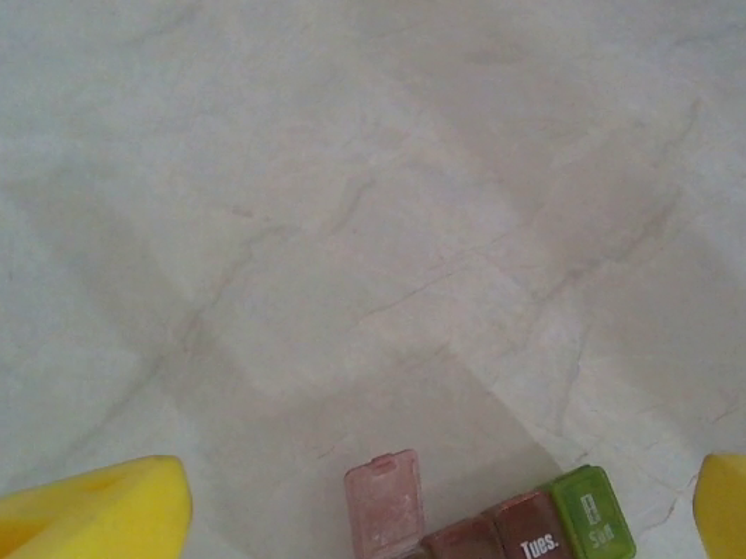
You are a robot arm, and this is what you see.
Operator: Before I do anything, I need to know how wide the end lid is. Tell me briefly.
Robot: Just about 2.8 centimeters.
